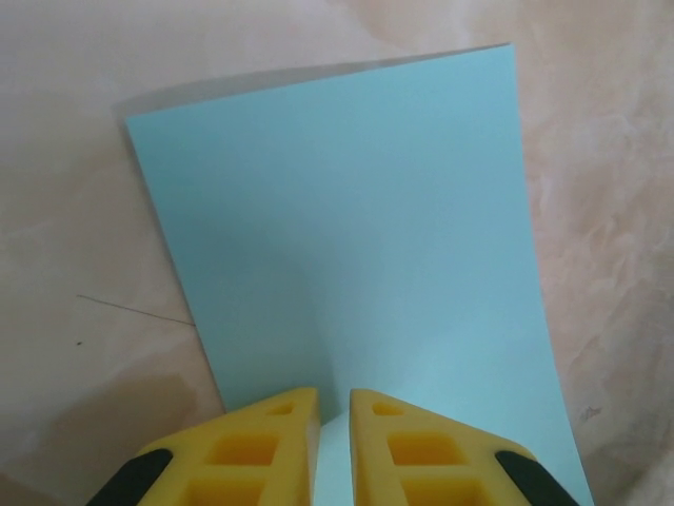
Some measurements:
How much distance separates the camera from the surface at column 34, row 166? 62 millimetres
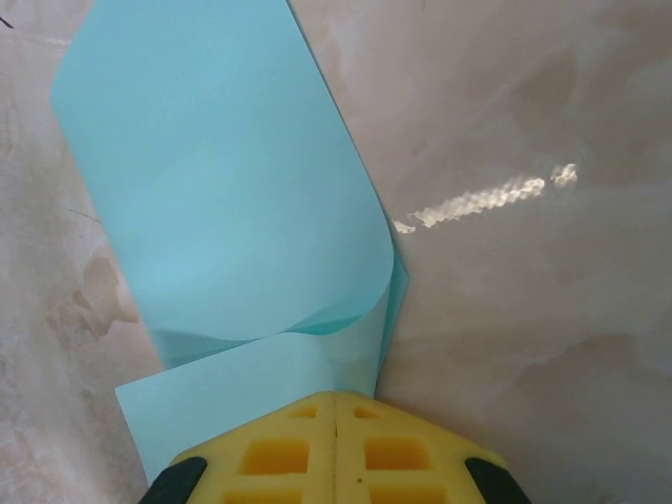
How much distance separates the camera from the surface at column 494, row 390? 73 millimetres
